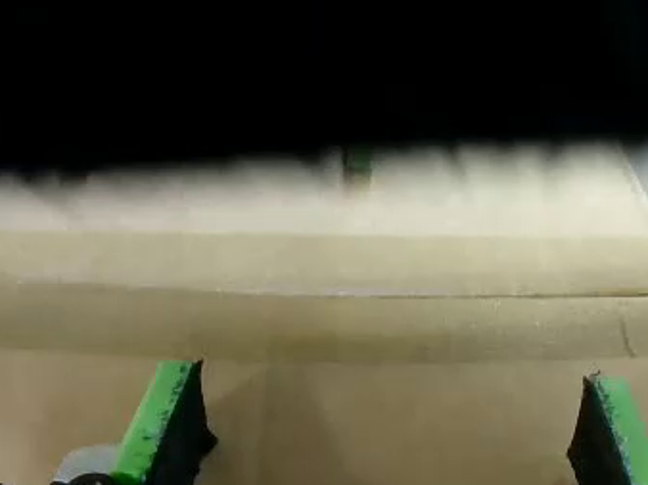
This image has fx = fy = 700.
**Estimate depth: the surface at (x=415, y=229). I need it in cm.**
roughly 20.1 centimetres

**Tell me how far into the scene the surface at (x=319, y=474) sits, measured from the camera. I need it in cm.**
roughly 14.1 centimetres

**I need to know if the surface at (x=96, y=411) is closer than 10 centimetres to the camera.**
no

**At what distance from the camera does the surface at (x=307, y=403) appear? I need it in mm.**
roughly 156 millimetres

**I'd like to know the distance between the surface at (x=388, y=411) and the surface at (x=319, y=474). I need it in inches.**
roughly 0.9 inches

